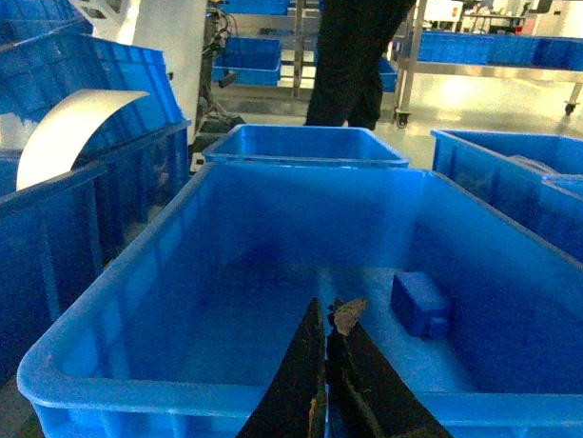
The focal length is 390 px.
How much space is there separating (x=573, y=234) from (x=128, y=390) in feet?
1.614

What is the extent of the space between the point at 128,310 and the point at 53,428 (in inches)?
3.43

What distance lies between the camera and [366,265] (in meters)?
0.571

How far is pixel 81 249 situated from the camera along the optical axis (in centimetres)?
47.2

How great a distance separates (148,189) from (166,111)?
19.6 centimetres

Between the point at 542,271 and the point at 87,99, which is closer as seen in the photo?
the point at 542,271

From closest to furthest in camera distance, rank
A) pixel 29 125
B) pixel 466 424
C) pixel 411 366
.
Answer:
1. pixel 466 424
2. pixel 411 366
3. pixel 29 125

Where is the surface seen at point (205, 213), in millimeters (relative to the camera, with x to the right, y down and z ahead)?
(-102, -6, 459)

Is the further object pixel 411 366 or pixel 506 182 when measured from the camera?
pixel 506 182

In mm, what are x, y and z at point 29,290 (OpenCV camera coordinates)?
(-258, 71, 379)

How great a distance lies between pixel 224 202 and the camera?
0.537 m

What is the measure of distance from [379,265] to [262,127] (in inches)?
20.33

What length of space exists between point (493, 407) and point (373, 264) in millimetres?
430

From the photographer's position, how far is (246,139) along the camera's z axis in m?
0.950

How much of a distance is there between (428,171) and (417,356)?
247 mm

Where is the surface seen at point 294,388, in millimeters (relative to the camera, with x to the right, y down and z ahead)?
(0, 30, 68)

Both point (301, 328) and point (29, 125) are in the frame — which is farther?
point (29, 125)

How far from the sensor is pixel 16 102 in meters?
0.538

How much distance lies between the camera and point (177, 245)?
0.334 m

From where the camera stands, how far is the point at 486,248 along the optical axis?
0.368 m

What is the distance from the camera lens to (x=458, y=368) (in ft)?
1.247

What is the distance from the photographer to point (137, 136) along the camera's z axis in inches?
25.43

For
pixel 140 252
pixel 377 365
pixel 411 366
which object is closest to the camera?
pixel 377 365
